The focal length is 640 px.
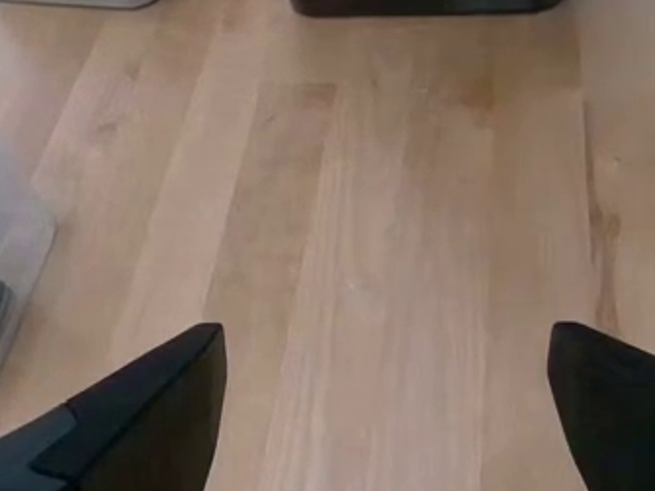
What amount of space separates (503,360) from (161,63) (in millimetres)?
299

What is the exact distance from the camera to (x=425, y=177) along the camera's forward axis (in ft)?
1.109

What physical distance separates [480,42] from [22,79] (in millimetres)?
320

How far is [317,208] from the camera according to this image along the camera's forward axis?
0.341 m

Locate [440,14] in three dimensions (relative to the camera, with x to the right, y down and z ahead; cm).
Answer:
(7.1, -14.4, 39.6)

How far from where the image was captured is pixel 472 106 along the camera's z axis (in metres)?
0.356

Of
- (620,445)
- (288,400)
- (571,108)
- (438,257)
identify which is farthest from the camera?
(571,108)

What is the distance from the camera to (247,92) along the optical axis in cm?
39.8

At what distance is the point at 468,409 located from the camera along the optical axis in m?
0.271

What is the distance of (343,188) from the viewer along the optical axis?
345 mm

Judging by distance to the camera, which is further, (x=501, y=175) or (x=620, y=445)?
(x=501, y=175)

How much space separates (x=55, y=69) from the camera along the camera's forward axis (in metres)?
0.451

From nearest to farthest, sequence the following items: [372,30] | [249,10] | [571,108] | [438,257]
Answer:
[438,257] < [571,108] < [372,30] < [249,10]

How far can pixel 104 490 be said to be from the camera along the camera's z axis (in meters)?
0.065

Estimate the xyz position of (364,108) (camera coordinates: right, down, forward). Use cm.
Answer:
(2.2, -8.0, 37.2)

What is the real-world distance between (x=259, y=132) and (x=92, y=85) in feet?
0.455

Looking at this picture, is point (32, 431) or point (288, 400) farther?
point (288, 400)

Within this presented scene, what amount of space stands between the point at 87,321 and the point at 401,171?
18.6 cm

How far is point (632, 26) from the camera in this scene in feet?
1.190

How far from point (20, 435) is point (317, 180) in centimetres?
29.0

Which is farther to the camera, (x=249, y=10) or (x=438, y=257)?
(x=249, y=10)

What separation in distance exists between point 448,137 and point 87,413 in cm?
30.2

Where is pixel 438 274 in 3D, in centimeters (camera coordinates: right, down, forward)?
(5.4, 1.4, 30.7)
